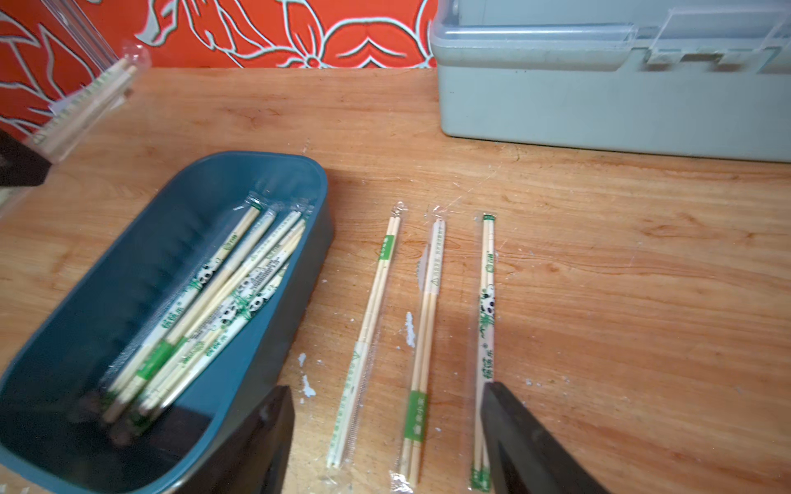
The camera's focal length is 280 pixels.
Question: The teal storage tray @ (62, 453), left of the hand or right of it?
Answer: left

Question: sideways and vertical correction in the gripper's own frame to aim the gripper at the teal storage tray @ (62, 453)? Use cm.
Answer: The alignment correction needed for the teal storage tray @ (62, 453) in the gripper frame is 20.1 centimetres left and 9.7 centimetres down.

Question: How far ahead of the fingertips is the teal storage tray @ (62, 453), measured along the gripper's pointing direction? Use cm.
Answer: The teal storage tray @ (62, 453) is 3.3 centimetres ahead.

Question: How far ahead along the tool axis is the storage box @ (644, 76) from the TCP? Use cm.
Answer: Around 20.7 centimetres to go.

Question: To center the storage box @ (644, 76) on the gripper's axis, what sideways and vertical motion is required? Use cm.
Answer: The alignment correction needed for the storage box @ (644, 76) in gripper coordinates is 21.6 centimetres right and 10.0 centimetres up.

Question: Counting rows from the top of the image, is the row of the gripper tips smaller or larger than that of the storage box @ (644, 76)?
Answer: The row number is larger for the gripper tips.

